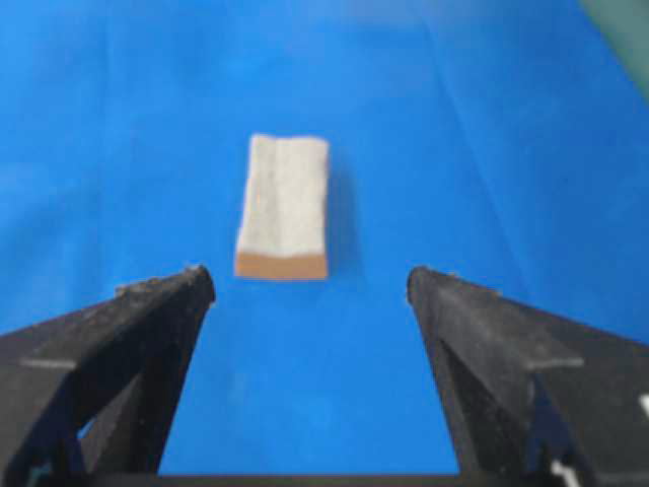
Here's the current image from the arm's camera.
Query: Looking at the picture, what's the actual width of the sponge at (x=286, y=206)?
Result: 5.4 centimetres
